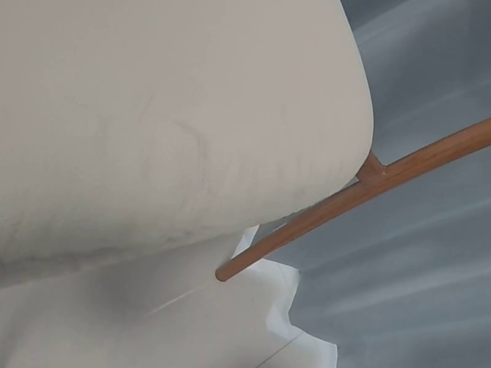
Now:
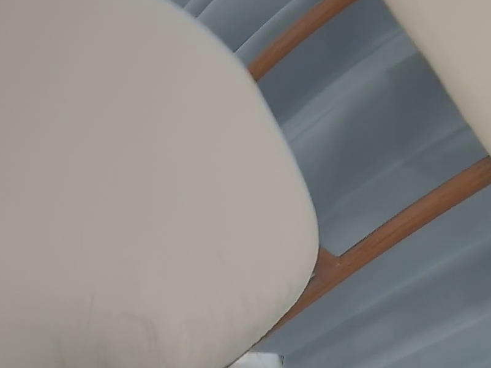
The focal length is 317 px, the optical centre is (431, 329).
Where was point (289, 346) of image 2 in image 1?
[308, 262]
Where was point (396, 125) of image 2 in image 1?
[466, 53]
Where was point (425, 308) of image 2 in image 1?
[457, 244]
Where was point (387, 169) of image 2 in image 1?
[448, 96]
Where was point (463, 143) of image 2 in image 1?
out of view
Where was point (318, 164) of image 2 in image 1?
[378, 78]
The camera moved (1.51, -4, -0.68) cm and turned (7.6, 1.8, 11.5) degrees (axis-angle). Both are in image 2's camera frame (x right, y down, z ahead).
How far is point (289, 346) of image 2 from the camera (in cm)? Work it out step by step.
Same point in image 1: (308, 262)
Lens distortion: too large to triangulate
Estimated depth ≈ 65.1 cm
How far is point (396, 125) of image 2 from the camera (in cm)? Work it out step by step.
Same point in image 1: (466, 53)
Lens distortion: too large to triangulate
Estimated depth ≈ 39.9 cm
